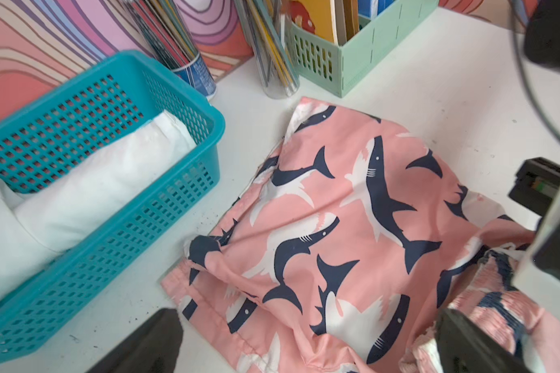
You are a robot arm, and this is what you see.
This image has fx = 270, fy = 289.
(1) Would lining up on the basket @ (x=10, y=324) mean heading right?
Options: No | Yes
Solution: No
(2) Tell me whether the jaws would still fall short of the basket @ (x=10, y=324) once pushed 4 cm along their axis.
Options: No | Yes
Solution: Yes
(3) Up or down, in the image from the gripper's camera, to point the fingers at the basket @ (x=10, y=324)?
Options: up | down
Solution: down
